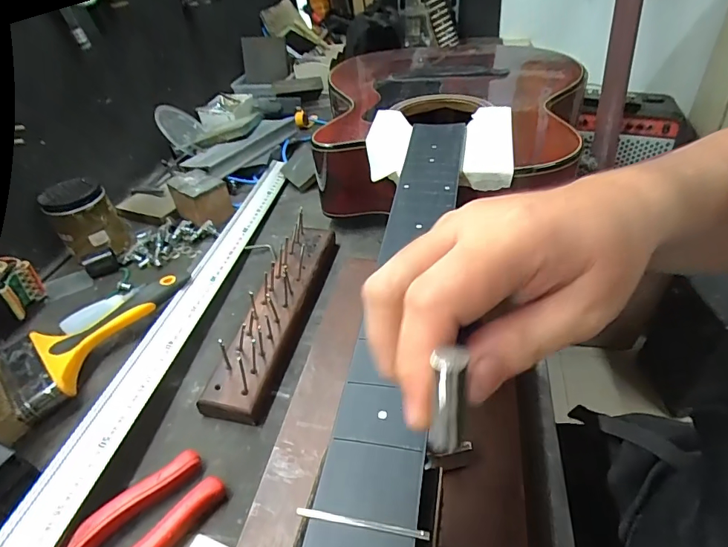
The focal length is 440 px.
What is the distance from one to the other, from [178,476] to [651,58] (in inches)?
50.41

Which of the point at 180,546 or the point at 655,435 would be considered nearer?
the point at 180,546

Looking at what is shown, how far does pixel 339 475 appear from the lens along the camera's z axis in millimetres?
193

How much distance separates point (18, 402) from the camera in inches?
14.48

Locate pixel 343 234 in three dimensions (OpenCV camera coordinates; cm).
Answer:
(-2.6, -5.0, 56.9)

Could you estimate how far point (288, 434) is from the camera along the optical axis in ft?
1.072

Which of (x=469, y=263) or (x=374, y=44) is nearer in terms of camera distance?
(x=469, y=263)

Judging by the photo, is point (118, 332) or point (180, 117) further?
point (180, 117)

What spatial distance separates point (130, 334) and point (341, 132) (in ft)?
1.007

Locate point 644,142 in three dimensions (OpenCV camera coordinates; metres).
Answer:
(0.694, -0.324, 1.097)

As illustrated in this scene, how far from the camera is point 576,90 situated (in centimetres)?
58.2

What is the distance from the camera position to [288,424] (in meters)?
0.333

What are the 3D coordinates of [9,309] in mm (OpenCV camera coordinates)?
(-377, 38, 471)

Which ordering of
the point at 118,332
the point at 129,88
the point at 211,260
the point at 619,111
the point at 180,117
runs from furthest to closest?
the point at 619,111 → the point at 180,117 → the point at 129,88 → the point at 211,260 → the point at 118,332

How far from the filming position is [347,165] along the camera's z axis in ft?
1.681

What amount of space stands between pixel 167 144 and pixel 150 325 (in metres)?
0.418

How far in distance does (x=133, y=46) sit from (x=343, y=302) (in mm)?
559

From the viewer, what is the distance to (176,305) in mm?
449

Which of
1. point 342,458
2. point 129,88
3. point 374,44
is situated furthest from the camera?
point 374,44

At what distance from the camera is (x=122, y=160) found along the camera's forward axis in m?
0.691

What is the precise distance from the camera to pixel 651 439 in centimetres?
44.1

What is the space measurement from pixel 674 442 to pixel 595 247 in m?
0.383

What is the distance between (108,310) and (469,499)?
397 mm
